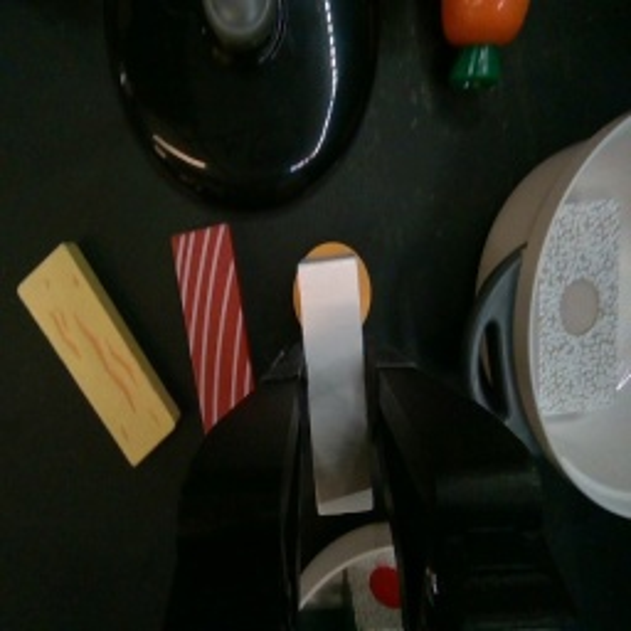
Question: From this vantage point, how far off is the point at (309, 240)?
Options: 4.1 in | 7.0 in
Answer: 7.0 in

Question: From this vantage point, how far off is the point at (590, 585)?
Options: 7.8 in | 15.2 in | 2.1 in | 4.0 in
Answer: 7.8 in

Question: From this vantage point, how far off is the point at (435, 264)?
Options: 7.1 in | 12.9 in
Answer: 7.1 in

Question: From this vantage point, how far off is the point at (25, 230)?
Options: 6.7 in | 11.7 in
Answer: 6.7 in

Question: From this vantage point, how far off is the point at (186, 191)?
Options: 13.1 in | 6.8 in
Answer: 6.8 in

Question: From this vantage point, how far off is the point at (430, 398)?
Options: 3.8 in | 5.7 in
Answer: 3.8 in

